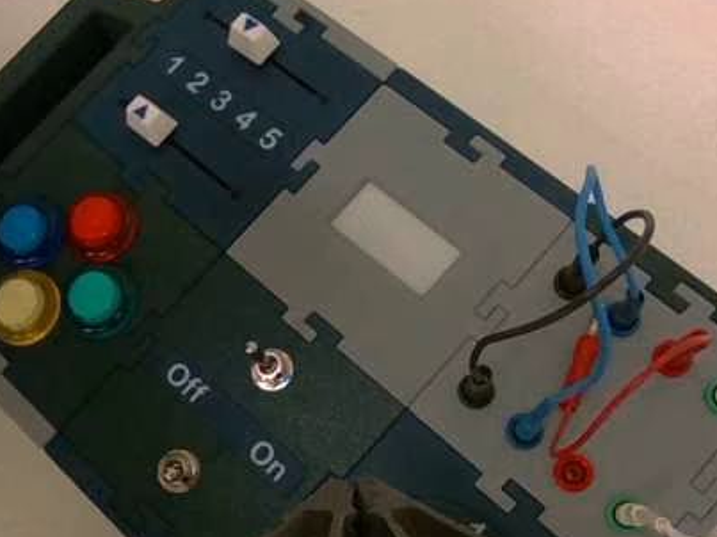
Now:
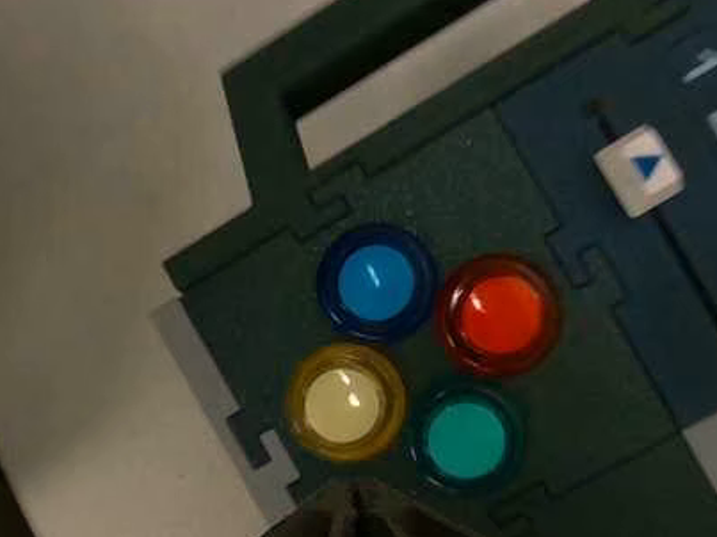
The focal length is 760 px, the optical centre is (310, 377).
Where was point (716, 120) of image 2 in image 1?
[190, 86]
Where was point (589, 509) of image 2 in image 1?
[185, 316]
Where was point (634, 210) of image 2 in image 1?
[156, 142]
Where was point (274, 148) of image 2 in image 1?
out of view
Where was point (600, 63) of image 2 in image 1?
[121, 80]
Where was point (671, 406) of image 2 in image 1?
[213, 240]
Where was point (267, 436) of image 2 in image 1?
out of view
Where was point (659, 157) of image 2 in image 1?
[146, 105]
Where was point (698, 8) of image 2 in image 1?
[163, 39]
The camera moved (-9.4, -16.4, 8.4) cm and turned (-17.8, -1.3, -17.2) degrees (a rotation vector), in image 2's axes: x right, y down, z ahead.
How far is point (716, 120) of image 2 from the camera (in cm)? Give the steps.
In image 1: (190, 86)
Lens distortion: small
Corrected for the turn = (190, 86) rotated by (17.8, 1.3, 17.2) degrees = (335, -255)
Disparity in x = 335 - 716 = -381 px
Pixels from centre = 335 - 310 = 25 px
Depth = (focal length * move right - pixels from centre * move ahead) / disparity = (760 * (-9.4) - 25 * 8.4) / (-381) = (-7144 - 210) / (-381) = -7354 / (-381) = 19.3 cm
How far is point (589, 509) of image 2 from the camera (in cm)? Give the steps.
In image 1: (185, 316)
Lens distortion: small
Corrected for the turn = (185, 316) rotated by (17.8, 1.3, 17.2) degrees = (256, 32)
Disparity in y = 32 - 509 = -477 px
Pixels from centre = 32 - 377 = -345 px
Depth = (focal length * move down - pixels from centre * move ahead) / disparity = (760 * (-16.4) - (-345) * 8.4) / (-477) = (-12464 - (-2898)) / (-477) = -9566 / (-477) = 20.1 cm
